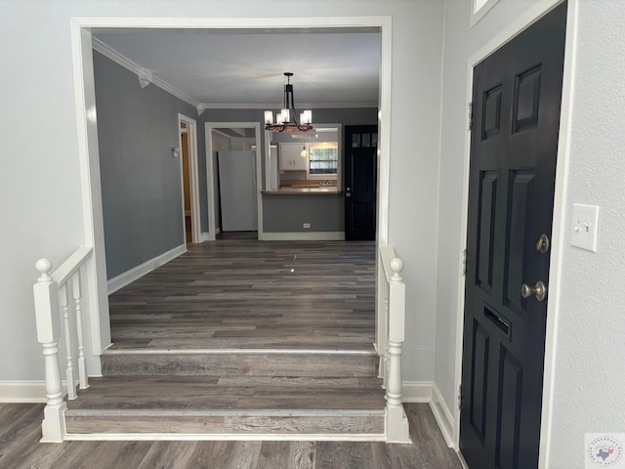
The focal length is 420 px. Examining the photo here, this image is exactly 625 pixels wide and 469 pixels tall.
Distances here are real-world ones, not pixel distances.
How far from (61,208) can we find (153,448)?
1.53m

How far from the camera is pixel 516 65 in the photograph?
1525mm

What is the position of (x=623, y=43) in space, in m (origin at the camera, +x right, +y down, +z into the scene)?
(0.72, -0.44, 0.98)

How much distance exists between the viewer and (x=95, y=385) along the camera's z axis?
261cm

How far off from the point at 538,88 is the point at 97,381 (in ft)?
9.29

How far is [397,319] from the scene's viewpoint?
2174 millimetres

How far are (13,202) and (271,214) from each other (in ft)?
16.9

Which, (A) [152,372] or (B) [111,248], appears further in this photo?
(B) [111,248]

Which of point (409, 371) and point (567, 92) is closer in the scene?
point (567, 92)

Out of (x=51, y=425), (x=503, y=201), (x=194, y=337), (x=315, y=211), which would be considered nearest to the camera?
(x=503, y=201)

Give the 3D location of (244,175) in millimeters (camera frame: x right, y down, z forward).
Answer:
(-1414, -1230, 8727)

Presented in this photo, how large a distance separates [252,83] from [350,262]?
2.77m

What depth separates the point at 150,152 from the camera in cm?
523

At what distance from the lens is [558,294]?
4.09ft

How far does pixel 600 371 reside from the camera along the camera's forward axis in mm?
1063

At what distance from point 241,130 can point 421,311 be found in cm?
882

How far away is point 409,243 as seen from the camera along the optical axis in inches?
103

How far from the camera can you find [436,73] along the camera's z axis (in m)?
2.50

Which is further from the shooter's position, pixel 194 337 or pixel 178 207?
pixel 178 207

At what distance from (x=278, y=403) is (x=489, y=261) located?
144 centimetres

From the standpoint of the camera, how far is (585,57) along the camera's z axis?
1.11 metres

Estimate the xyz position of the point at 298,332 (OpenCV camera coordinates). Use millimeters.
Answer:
(-102, 707, 3020)

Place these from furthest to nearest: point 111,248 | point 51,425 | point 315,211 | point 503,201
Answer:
point 315,211, point 111,248, point 51,425, point 503,201
